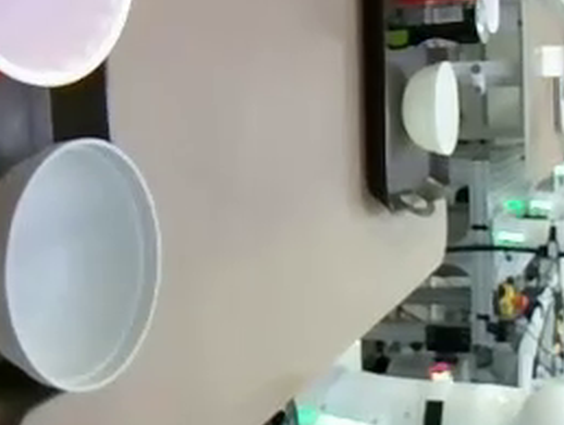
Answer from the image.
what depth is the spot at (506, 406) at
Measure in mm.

1162 mm

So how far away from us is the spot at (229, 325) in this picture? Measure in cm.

63.5 cm

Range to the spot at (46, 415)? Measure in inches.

16.5 in

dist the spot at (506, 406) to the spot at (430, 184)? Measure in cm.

37.6 cm

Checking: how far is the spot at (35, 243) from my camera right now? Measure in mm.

390 mm

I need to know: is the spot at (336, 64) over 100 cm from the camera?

No

